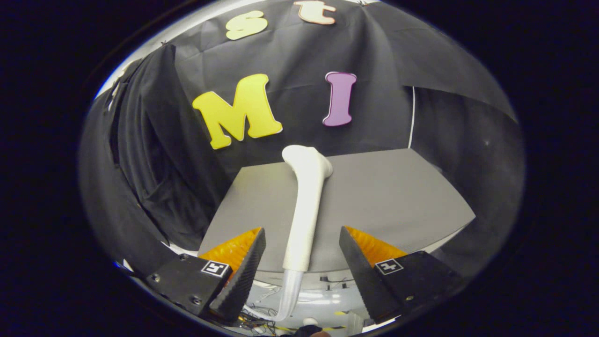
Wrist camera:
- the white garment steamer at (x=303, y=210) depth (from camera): 21.3 centimetres
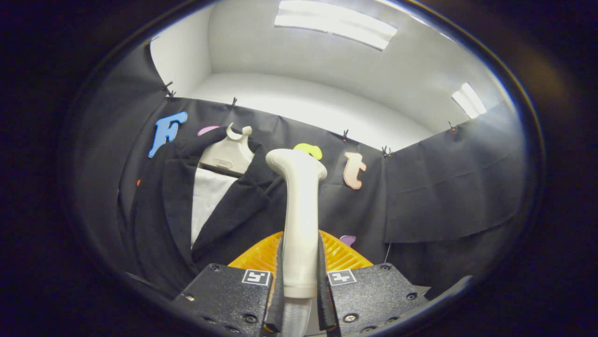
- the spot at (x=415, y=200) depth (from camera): 72.3 centimetres
